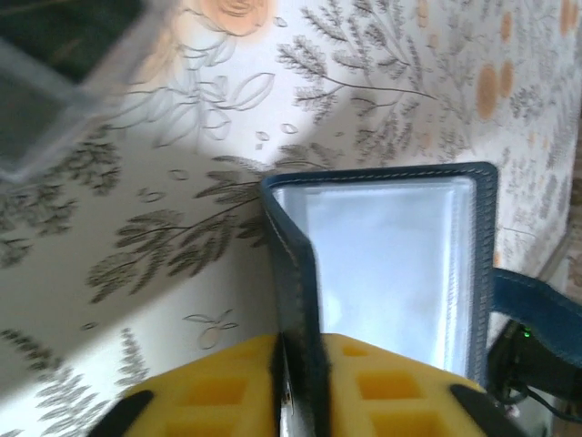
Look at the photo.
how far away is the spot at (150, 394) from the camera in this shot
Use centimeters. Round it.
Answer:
Looks like 6 centimeters.
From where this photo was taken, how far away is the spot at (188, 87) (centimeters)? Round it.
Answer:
That's 11 centimeters.
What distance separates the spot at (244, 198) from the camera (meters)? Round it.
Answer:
The spot at (244, 198) sits about 0.13 meters away.
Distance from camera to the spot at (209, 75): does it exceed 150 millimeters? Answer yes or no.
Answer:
no
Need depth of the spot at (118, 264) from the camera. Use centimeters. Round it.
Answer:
10 centimeters from the camera.
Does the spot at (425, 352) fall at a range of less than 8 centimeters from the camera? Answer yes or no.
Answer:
no
